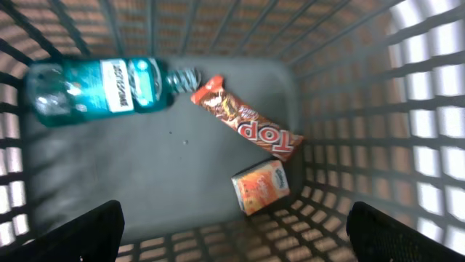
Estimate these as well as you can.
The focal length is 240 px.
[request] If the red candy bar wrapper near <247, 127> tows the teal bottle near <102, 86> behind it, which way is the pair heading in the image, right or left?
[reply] right
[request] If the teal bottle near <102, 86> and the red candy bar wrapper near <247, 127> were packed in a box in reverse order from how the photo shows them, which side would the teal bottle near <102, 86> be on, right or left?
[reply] right
